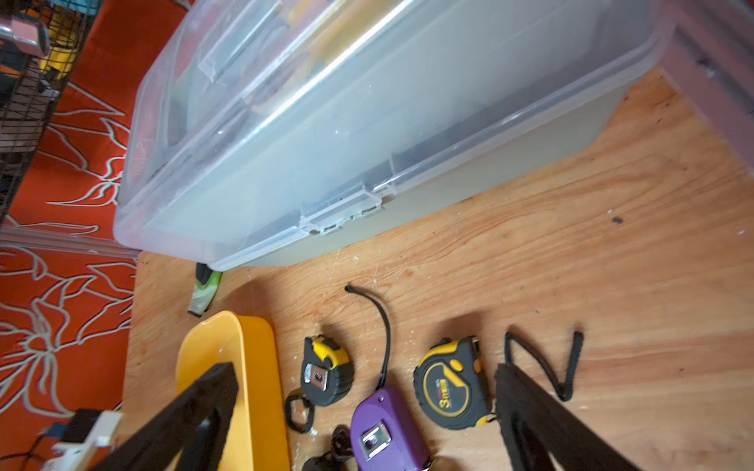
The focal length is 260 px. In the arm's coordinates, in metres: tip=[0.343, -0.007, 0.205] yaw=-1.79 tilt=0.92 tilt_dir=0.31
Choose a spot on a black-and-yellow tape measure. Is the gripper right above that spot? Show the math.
Black-and-yellow tape measure: at (451, 388)
Where the gripper would land: (475, 343)
Error right in the image: about -0.021 m
Error up in the image: about -0.034 m
Image right, in the arm's axes = (cos(yaw), sin(yaw)) = (cos(-1.79), sin(-1.79)) = (-0.217, -0.976)
Image up, in the arm's axes = (-sin(yaw), cos(yaw)) = (0.976, -0.217)
Move = error right * image right + error up * image up = -0.021 * (-0.217, -0.976) + (-0.034) * (0.976, -0.217) = (-0.029, 0.028) m
Target = tip + move = (0.343, -0.007) + (-0.029, 0.028) = (0.314, 0.021) m
Distance to move = sqrt((-0.029)^2 + 0.028^2) = 0.040 m
Lined up (within 0.02 m)? 0.040 >= 0.02, so no
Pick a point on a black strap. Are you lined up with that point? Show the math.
Black strap: at (310, 406)
Where the gripper would land: (475, 343)
Error right in the image: about -0.214 m
Error up in the image: about -0.084 m
Image right, in the arm's axes = (cos(yaw), sin(yaw)) = (cos(-1.79), sin(-1.79)) = (-0.217, -0.976)
Image up, in the arm's axes = (-sin(yaw), cos(yaw)) = (0.976, -0.217)
Move = error right * image right + error up * image up = -0.214 * (-0.217, -0.976) + (-0.084) * (0.976, -0.217) = (-0.036, 0.227) m
Target = tip + move = (0.343, -0.007) + (-0.036, 0.227) = (0.307, 0.220) m
Distance to move = sqrt((-0.036)^2 + 0.227^2) = 0.230 m
Lined up (within 0.02 m)? 0.230 >= 0.02, so no
